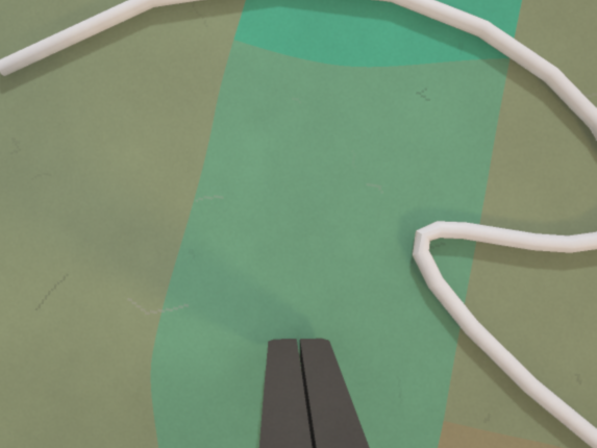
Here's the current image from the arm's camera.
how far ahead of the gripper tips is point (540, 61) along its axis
0.021m
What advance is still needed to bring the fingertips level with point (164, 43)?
0.035m
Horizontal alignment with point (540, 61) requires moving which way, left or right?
right
